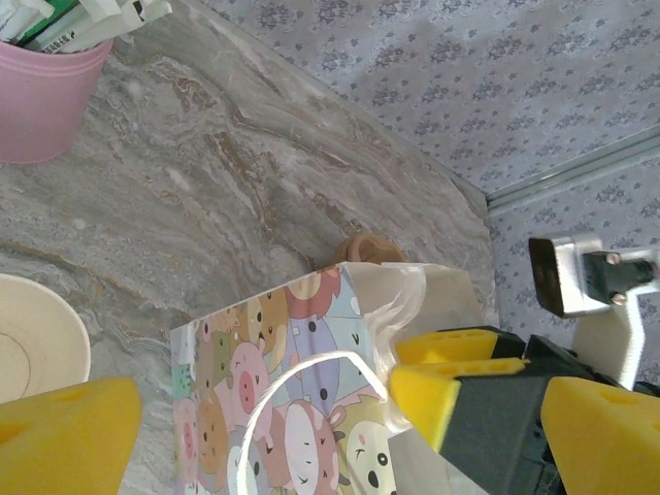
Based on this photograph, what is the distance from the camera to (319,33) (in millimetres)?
605

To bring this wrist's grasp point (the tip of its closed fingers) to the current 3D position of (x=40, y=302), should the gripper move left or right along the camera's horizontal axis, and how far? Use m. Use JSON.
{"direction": "left", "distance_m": 0.149}

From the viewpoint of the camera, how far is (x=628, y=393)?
0.080 metres

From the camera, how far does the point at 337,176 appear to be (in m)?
0.628

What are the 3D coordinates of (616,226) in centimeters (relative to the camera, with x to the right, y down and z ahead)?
(54.7, -4.2, 77.9)

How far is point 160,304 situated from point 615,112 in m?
0.807

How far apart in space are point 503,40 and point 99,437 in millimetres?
694

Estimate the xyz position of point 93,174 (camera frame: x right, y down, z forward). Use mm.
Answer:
(-238, -72, 395)

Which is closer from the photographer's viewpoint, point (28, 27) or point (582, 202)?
point (28, 27)

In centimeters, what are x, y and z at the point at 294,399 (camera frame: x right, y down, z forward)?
(-2.4, 8.8, 23.5)

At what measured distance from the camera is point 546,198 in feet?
2.979

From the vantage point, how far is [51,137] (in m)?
0.339

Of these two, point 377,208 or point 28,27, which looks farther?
point 377,208

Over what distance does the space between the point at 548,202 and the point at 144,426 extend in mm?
883

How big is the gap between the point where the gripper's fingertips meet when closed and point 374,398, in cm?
11.1

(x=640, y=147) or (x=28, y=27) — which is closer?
(x=28, y=27)

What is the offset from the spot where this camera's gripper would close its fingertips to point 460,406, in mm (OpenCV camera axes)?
(54, 34, 83)

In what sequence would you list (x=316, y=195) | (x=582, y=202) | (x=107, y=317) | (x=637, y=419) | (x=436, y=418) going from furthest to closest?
(x=582, y=202), (x=316, y=195), (x=107, y=317), (x=436, y=418), (x=637, y=419)

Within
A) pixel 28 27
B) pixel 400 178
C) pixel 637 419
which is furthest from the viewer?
pixel 400 178

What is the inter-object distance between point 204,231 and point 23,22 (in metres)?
0.259

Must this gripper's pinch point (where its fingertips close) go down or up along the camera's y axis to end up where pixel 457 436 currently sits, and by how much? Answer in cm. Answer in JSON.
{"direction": "down", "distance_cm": 4.8}

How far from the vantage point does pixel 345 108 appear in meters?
0.692

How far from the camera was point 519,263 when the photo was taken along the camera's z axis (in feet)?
2.996

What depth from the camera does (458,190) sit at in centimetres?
86.9

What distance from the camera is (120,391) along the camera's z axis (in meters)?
0.086

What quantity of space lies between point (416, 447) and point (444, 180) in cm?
69.3

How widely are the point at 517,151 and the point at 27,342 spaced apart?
33.68 inches
